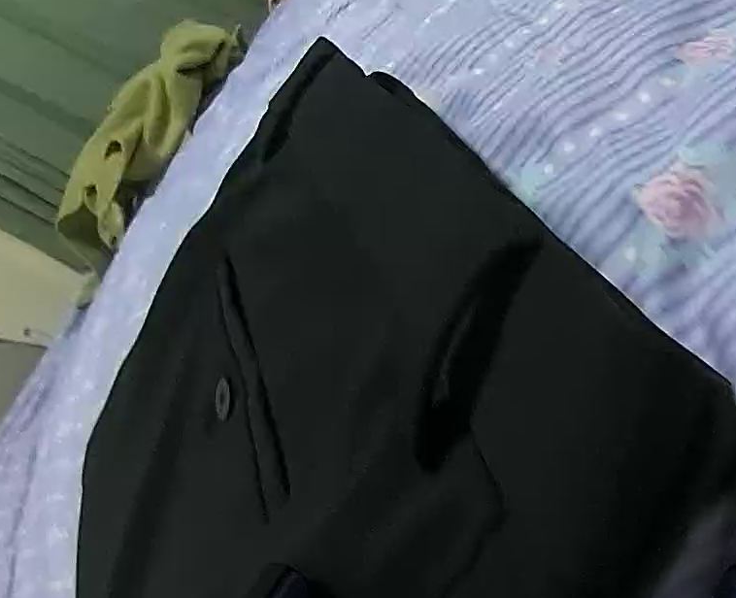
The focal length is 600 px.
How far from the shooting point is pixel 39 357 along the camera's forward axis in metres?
1.74

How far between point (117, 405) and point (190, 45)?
963mm

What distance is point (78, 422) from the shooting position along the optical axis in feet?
1.86

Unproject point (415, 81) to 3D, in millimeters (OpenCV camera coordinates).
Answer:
(19, -111, 292)

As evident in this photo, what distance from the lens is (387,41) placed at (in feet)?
1.19

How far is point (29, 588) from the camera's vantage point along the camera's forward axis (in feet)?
1.86

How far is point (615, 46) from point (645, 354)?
0.15m

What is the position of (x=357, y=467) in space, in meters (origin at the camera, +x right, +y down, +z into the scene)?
(-0.003, 0.036, 0.127)

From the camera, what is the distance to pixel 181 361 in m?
0.26

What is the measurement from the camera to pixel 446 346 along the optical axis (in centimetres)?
11.8

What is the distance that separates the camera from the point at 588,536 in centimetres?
8.4

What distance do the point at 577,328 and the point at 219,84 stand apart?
116.2cm

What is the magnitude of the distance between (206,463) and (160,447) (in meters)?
0.04

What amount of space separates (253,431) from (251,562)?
42 mm

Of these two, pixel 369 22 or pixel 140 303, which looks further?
pixel 140 303

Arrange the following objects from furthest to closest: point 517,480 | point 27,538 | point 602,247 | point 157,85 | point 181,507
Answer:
1. point 157,85
2. point 27,538
3. point 181,507
4. point 602,247
5. point 517,480

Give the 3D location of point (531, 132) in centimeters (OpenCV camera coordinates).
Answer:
(5.2, -5.8, 19.3)

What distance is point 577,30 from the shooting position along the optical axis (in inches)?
8.28

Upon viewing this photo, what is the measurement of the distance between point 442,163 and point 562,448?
8.4cm

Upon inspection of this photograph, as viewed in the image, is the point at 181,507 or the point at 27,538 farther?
the point at 27,538

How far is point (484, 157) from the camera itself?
0.677ft

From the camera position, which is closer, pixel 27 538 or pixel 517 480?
pixel 517 480

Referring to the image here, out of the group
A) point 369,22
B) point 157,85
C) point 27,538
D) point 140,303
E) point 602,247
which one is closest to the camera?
point 602,247
